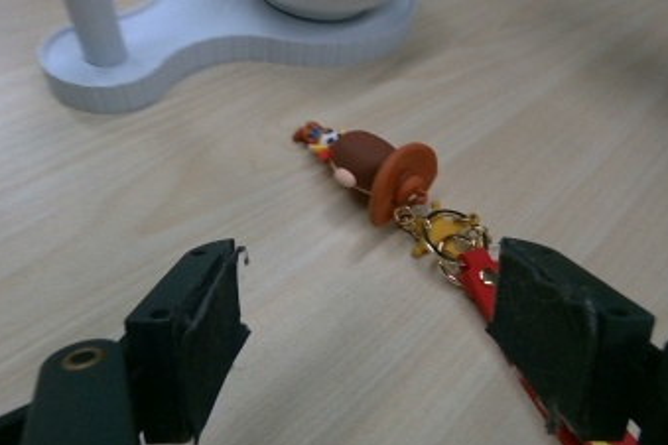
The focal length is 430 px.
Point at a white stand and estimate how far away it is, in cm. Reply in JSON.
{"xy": [113, 65], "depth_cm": 20.3}
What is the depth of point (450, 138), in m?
0.23
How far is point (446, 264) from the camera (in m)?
0.17
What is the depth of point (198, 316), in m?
0.07
